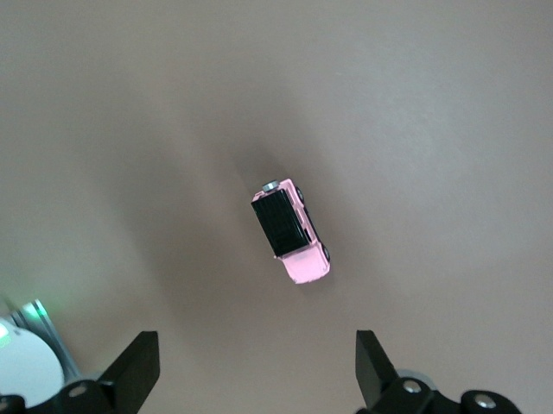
Estimate the pink jeep toy located at 279,207's real width, not how big it looks in the image. -> approximately 2.1 inches
How far away from the viewer does the pink jeep toy located at 279,207 sit? -> approximately 14.4 inches
Let me know the length of the pink jeep toy located at 279,207. -> approximately 4.9 inches
